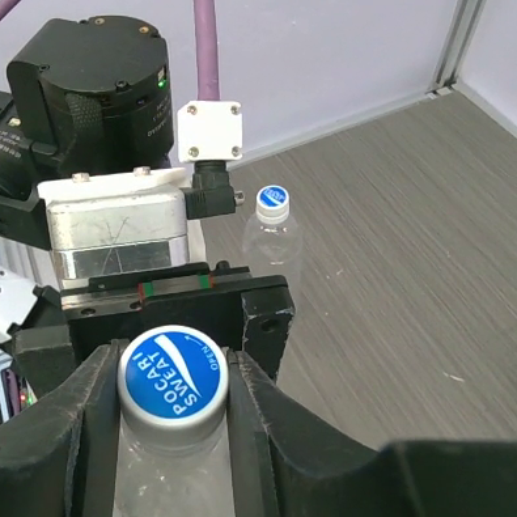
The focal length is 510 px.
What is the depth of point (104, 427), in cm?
10.1
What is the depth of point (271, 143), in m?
0.883
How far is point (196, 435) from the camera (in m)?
0.126
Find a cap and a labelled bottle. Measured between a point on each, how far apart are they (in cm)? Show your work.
Cap: pixel (174, 369), depth ~ 12.9 cm
Labelled bottle: pixel (272, 238), depth ~ 49.8 cm
Offset across the image ~ 11.5 cm
Depth offset = 49.8 - 12.9 = 36.9 cm
Straight-line distance = sqrt(offset across the image**2 + depth offset**2) = sqrt(11.5**2 + 36.9**2) = 38.7 cm
